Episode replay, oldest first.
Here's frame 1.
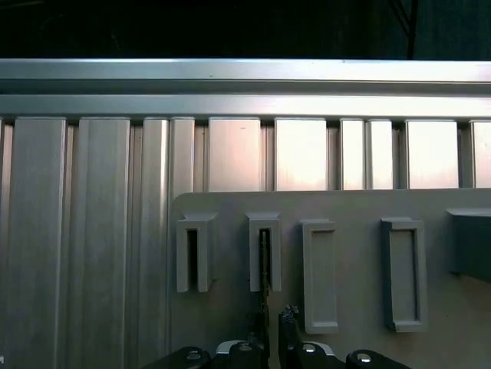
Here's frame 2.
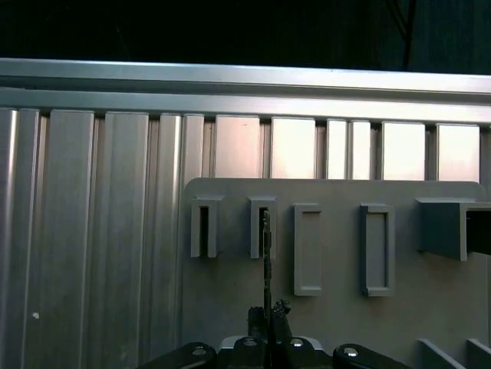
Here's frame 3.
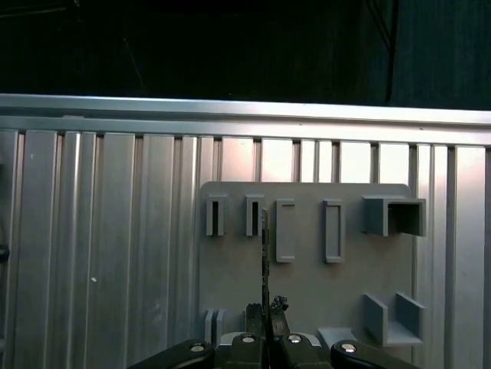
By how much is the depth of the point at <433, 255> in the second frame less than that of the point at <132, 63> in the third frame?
90.3 cm

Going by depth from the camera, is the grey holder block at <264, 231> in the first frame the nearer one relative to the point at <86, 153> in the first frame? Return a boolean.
true

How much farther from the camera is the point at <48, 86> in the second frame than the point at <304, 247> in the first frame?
5.3 cm

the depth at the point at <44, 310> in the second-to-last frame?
20.8 cm

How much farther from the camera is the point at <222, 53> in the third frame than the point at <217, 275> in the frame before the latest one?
91.1 cm

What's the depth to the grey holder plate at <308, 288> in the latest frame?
29.5 cm

